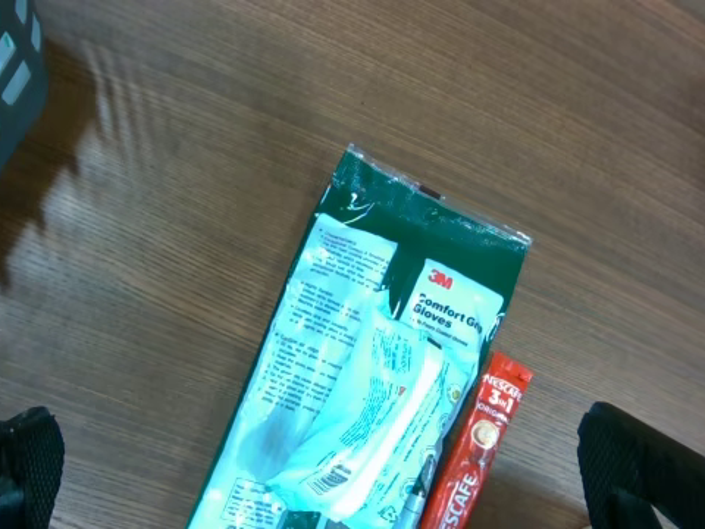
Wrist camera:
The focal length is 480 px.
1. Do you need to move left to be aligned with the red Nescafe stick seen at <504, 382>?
no
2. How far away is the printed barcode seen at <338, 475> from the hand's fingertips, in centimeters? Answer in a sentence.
Measured at the fingertips, my distance to the printed barcode seen at <338, 475> is 16.2 centimeters.
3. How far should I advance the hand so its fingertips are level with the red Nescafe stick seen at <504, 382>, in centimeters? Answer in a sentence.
Ignoring sideways offset, the red Nescafe stick seen at <504, 382> is ahead of the fingertips along the gripper's axis by 16.8 centimeters.
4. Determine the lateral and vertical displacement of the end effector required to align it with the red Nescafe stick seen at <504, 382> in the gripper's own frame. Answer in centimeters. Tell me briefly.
Go 11.0 centimeters to the right and 12.8 centimeters down.
